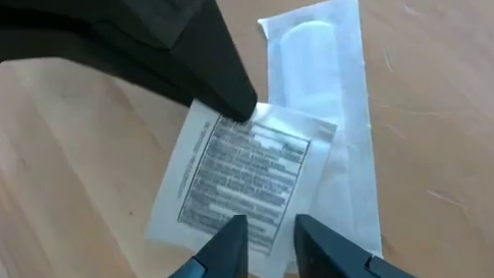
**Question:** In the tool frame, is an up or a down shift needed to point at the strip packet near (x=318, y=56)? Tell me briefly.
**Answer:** It's up.

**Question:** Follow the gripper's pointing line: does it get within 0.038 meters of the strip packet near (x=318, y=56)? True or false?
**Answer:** false

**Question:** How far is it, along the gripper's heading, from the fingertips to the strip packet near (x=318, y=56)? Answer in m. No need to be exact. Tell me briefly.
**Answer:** Around 0.02 meters to go.

